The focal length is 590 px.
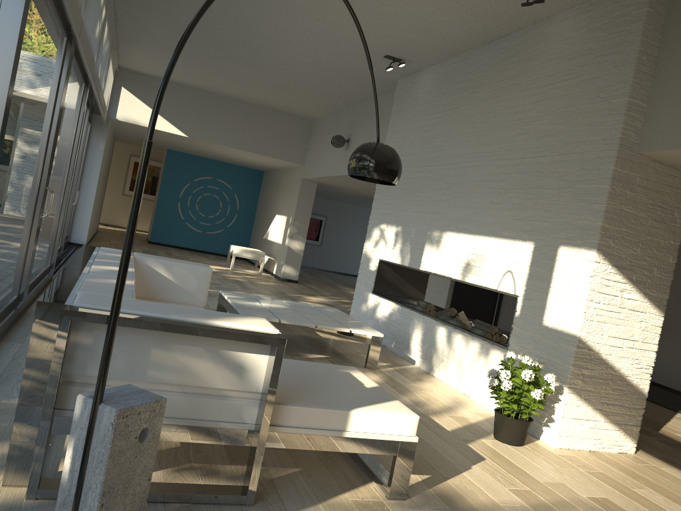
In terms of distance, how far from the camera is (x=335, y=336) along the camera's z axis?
15.9 ft

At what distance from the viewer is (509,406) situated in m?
3.65

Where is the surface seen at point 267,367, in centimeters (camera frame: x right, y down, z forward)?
(-28, 46, 226)

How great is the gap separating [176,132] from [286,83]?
2640 millimetres

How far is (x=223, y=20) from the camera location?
20.6 ft

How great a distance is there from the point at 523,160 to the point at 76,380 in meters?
3.63

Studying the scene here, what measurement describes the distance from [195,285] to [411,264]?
2.56 metres

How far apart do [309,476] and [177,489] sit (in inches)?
25.5

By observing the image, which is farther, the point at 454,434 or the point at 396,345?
the point at 396,345

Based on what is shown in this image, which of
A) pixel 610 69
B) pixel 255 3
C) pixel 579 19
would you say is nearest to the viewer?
pixel 610 69

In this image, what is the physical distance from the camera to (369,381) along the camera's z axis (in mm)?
2947

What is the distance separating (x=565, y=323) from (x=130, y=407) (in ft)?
9.90

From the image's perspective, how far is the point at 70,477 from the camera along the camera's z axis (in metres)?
1.64

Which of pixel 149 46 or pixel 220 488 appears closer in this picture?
pixel 220 488

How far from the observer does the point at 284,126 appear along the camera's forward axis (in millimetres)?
10796

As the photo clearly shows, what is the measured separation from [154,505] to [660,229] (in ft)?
11.4

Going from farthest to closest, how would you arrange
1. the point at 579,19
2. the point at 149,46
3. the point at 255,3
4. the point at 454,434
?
1. the point at 149,46
2. the point at 255,3
3. the point at 579,19
4. the point at 454,434

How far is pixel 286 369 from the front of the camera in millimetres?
2849

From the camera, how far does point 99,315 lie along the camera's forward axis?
6.44 ft

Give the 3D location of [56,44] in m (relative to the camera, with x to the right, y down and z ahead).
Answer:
(-1.88, -1.34, 3.90)

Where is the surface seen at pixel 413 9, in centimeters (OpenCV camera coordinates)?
(62, -202, 499)

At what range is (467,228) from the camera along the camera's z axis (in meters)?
5.16

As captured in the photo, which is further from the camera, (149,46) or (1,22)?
(149,46)
